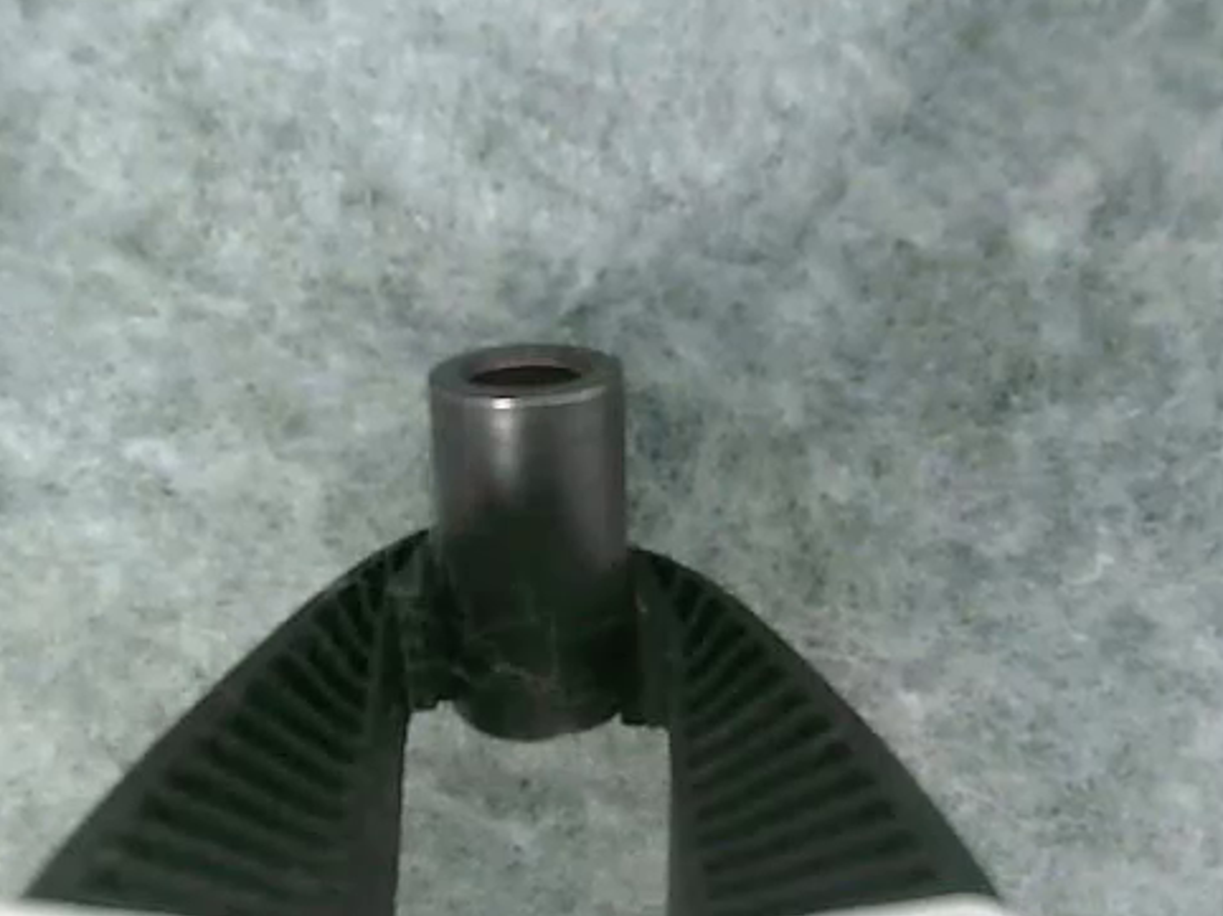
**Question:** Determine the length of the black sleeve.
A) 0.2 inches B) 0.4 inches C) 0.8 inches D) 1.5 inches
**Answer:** D

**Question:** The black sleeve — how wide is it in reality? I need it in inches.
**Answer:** 0.7 inches

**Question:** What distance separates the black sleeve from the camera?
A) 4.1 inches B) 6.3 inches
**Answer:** A

